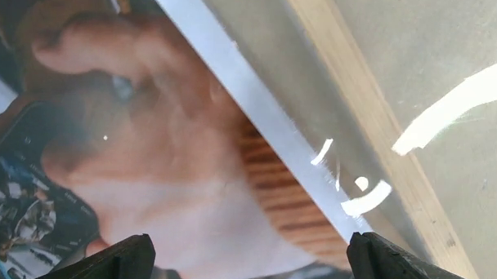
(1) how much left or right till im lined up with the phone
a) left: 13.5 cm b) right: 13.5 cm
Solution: a) left: 13.5 cm
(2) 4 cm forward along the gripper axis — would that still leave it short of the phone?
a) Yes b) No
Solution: b) No
